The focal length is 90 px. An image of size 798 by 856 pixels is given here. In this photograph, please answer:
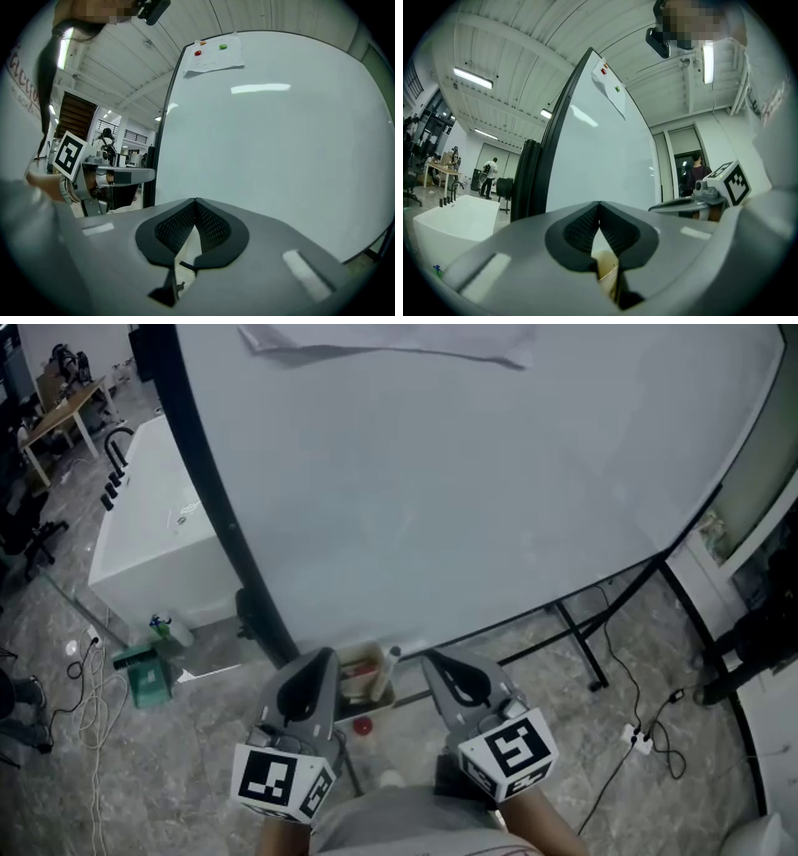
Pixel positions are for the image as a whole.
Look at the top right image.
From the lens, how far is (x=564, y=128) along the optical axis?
5.38 inches

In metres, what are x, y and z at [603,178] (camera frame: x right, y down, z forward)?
(0.007, 0.044, 0.189)

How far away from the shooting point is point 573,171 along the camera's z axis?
136mm

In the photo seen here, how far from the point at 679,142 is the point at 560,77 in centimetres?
290.9

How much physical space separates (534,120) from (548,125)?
296.1cm

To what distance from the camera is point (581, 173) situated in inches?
5.82

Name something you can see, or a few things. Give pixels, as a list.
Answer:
- box (606, 267)

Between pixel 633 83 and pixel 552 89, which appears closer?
pixel 633 83

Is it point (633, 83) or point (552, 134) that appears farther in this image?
point (633, 83)

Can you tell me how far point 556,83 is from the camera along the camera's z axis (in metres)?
1.383

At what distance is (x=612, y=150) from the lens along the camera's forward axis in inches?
9.17

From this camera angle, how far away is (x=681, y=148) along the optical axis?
1814 millimetres

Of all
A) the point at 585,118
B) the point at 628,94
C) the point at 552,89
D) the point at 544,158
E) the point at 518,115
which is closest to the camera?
the point at 544,158

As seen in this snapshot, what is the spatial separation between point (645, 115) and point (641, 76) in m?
1.042

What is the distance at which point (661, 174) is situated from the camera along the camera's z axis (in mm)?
1911

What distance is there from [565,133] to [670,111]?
2.649m

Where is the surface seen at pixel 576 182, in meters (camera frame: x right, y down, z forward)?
(-0.036, 0.039, 0.138)

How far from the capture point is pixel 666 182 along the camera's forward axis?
70.13 inches
